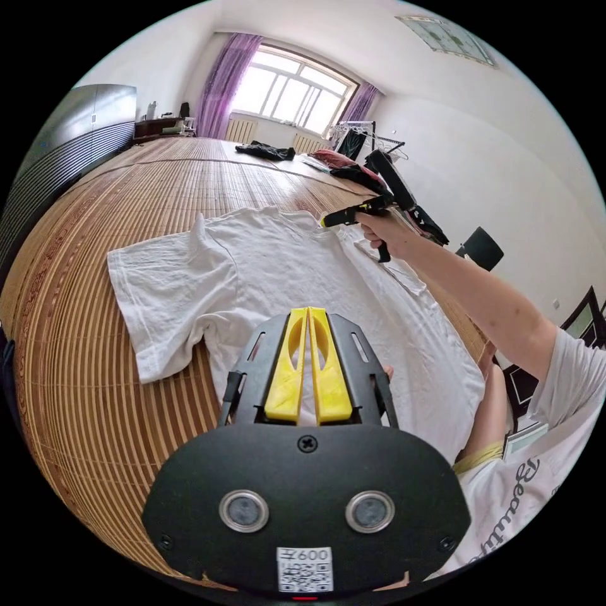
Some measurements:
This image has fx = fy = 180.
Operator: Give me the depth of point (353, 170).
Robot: 114.5 cm or so.
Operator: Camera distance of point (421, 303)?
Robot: It's about 49.6 cm away.
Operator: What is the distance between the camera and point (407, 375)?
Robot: Somewhere near 31.4 cm.
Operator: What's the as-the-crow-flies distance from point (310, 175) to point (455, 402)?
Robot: About 123.9 cm.
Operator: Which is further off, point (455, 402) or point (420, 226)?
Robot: Point (420, 226) is further.
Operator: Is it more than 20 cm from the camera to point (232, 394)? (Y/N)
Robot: N
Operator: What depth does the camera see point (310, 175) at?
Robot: Approximately 90.0 cm.
